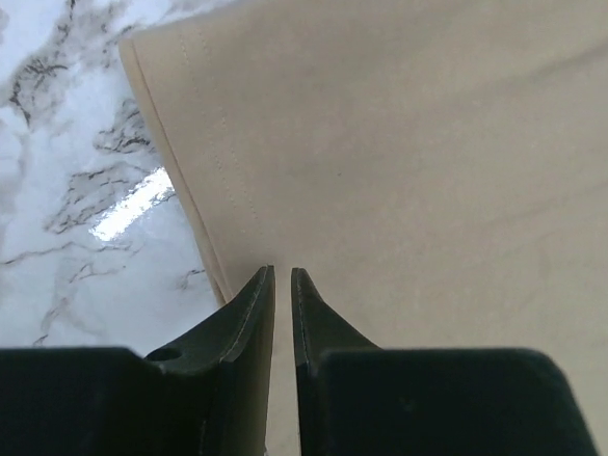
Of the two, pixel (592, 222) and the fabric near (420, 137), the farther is pixel (592, 222).
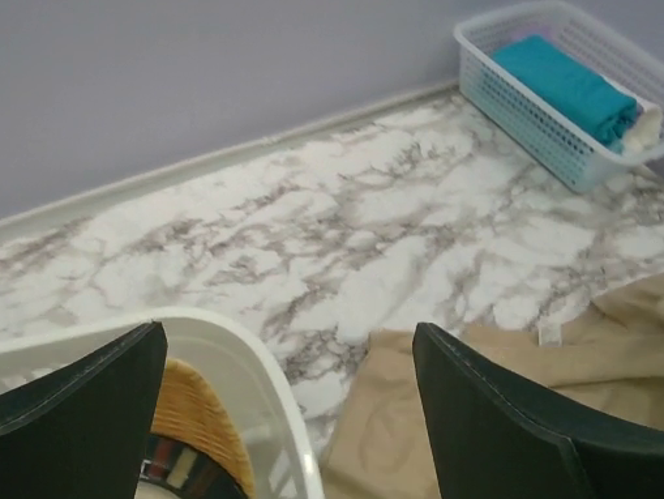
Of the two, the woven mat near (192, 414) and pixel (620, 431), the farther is the woven mat near (192, 414).
